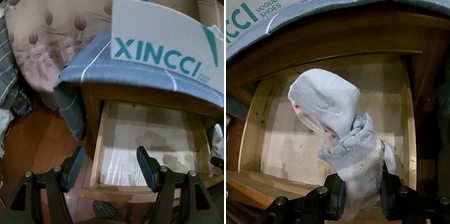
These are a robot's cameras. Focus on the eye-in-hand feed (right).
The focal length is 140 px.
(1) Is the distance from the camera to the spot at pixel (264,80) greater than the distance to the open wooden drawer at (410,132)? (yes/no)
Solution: Yes.
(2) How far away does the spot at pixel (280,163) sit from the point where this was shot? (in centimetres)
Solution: About 28.7 cm.
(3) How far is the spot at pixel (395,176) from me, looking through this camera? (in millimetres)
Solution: It's 88 mm away.
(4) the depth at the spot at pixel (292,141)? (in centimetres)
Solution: 30.0 cm from the camera.
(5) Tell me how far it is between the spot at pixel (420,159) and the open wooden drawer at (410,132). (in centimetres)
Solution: approx 32.4 cm
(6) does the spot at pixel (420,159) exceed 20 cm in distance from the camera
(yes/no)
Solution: Yes.
